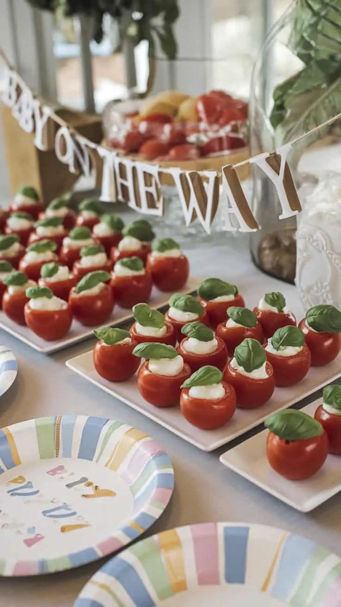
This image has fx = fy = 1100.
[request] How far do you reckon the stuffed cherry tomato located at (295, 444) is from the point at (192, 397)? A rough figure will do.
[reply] 117 mm
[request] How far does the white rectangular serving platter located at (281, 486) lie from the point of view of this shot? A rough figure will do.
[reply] 929 mm
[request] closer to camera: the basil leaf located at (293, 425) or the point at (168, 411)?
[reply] The basil leaf located at (293, 425)
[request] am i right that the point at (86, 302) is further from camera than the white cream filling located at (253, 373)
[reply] Yes
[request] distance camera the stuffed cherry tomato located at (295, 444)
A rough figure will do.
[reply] 908 mm
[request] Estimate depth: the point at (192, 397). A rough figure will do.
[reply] 983 mm
